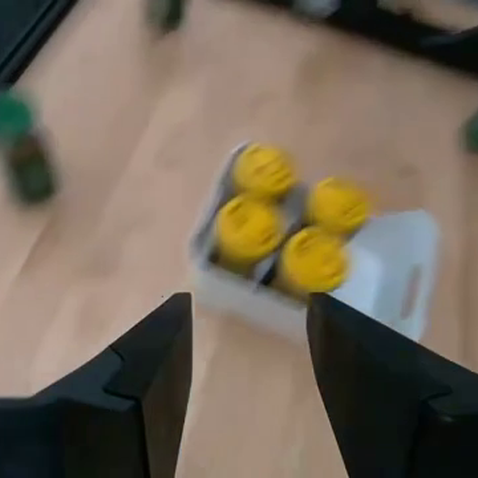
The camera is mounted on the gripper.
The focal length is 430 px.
Would a gripper entering from the right border of the photo reach the white tray at (x=387, y=287) sooner than one entering from the left border?
[1] no
[2] yes
-> [2]
The white tray at (x=387, y=287) should sit in the middle of the final image. Trimming is not allowed, only adding canvas: which side, right or left?
[1] left
[2] right
-> [2]
